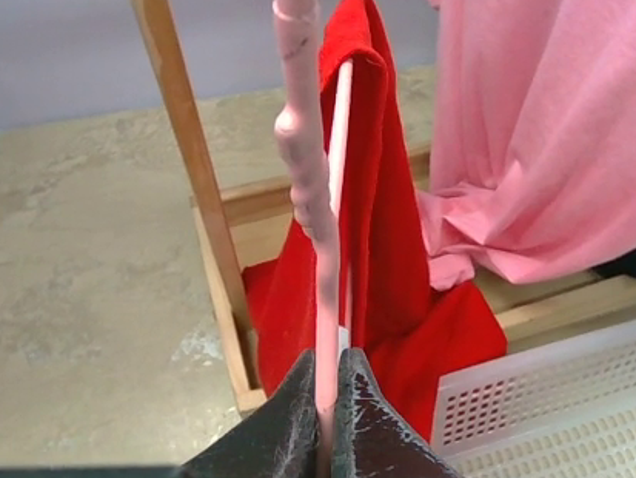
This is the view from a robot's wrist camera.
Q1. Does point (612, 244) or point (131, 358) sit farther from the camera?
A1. point (131, 358)

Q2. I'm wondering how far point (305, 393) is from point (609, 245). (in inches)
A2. 15.0

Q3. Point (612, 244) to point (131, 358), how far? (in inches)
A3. 17.4

